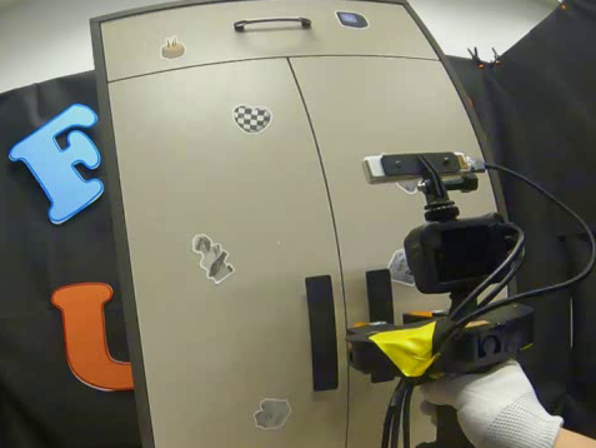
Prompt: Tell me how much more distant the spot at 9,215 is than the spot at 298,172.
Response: Roughly 13.0 inches.

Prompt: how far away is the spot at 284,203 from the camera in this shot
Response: Roughly 18.7 inches.

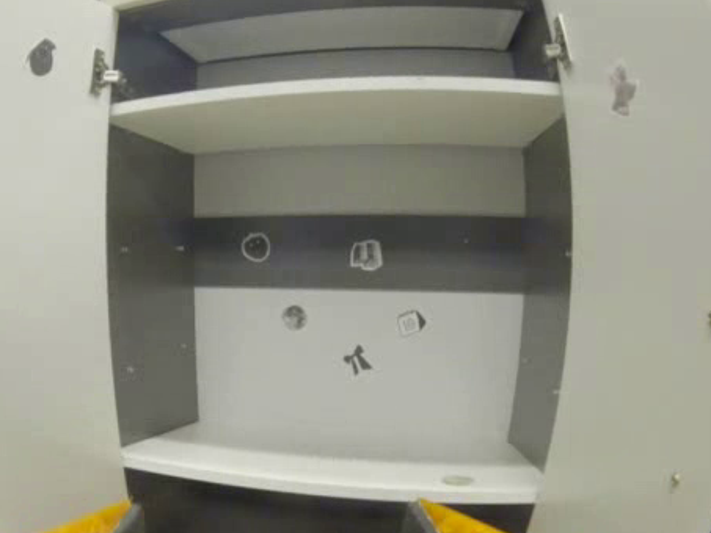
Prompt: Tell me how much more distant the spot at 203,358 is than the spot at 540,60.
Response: Roughly 11.2 inches.

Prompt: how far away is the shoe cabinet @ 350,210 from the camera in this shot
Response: Roughly 31.2 inches.

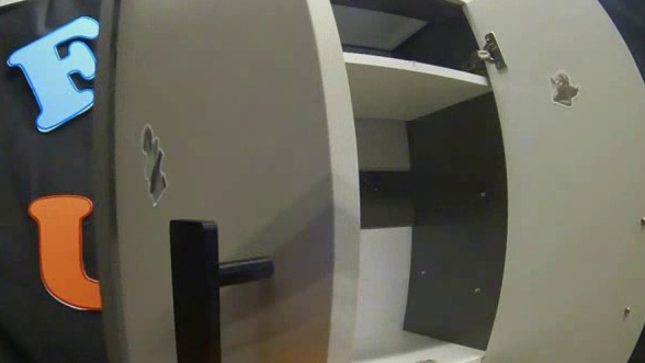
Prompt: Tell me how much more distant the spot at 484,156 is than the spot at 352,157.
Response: Roughly 14.3 inches.

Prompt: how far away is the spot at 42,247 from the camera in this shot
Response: Roughly 22.9 inches.

